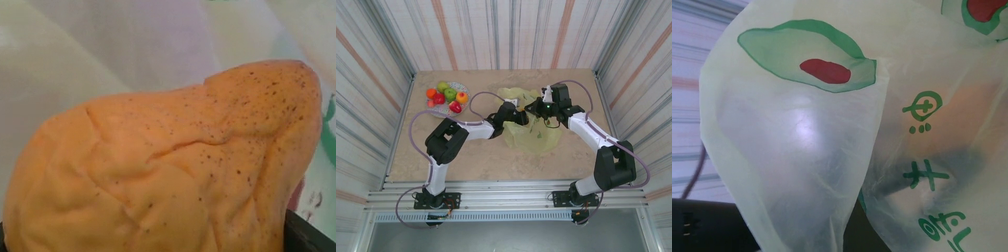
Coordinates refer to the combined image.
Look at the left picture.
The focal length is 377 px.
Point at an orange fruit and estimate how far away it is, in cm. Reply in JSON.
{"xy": [161, 207], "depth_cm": 6.8}
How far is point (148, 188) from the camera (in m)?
0.069
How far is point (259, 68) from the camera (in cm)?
9.4
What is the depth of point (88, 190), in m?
0.069
